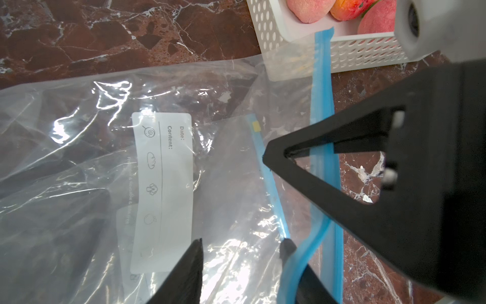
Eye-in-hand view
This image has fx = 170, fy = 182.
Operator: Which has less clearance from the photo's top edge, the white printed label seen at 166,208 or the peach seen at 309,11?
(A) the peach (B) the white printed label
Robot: (A)
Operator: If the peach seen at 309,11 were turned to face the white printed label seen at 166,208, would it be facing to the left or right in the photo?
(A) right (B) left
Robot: (B)
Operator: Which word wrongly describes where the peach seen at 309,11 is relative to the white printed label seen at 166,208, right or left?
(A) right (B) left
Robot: (B)
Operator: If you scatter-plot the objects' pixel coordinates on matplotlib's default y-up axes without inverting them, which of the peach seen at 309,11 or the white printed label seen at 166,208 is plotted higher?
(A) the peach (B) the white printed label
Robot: (B)
